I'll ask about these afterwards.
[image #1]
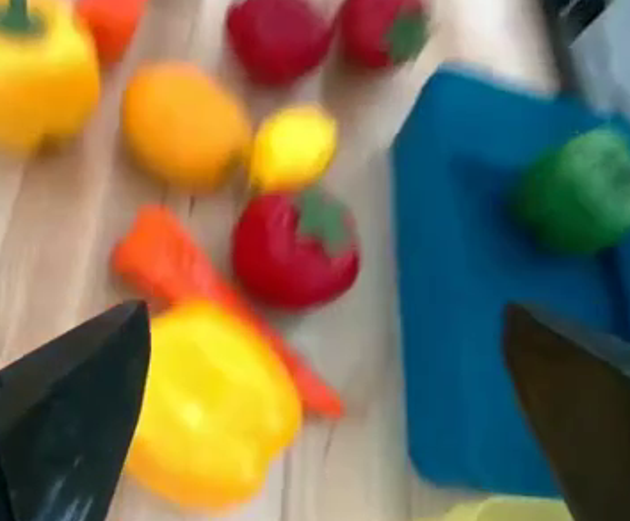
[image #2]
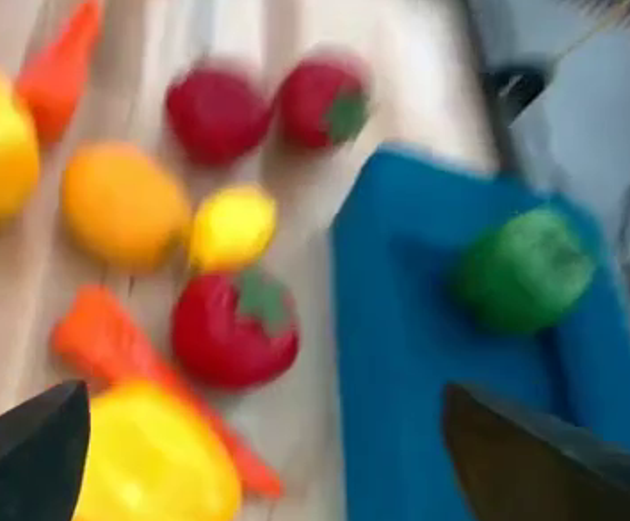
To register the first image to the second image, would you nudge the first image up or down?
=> Down
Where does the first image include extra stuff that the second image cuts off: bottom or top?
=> Bottom
